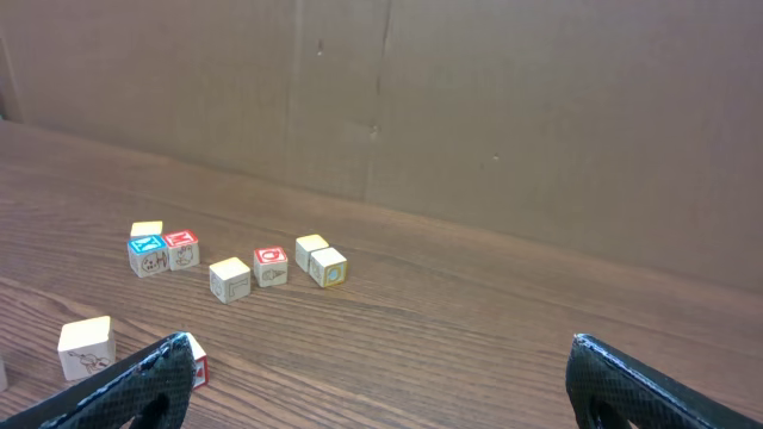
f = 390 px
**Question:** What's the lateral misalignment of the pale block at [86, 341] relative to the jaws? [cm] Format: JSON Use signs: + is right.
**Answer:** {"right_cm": -21.6}

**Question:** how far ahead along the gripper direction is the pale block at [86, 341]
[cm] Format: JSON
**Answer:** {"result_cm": 14.4}

